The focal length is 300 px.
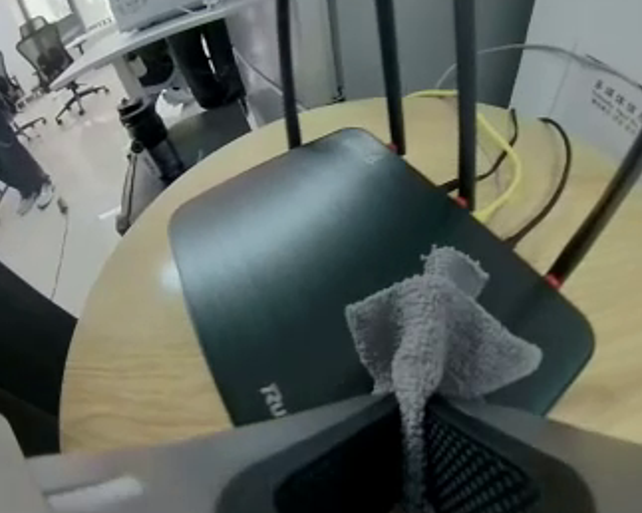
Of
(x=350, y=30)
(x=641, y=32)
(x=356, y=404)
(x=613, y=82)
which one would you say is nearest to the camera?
(x=356, y=404)

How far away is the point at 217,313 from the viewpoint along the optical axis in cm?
17.0

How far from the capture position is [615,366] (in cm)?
12.8

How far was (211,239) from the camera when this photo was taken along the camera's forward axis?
202 mm

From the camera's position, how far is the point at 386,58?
0.618ft

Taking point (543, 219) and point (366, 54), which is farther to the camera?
point (366, 54)

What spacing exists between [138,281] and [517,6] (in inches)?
30.46

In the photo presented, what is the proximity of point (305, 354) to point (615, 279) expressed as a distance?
236 mm

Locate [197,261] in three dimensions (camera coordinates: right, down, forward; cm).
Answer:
(-7.9, 0.3, 19.4)

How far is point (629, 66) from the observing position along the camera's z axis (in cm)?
18.0

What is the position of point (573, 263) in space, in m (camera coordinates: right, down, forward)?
(0.135, 0.005, 0.124)

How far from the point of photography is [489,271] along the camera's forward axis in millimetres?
145

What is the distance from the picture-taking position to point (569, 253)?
0.405ft

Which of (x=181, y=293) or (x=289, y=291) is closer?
(x=289, y=291)

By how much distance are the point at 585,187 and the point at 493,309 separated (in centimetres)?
21.3

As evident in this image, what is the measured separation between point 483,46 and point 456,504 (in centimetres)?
70.3

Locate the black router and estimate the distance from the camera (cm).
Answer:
(299, 253), 18.1 cm

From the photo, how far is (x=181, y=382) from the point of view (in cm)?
20.1

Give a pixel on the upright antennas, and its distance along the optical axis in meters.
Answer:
(386, 10), 0.165 meters
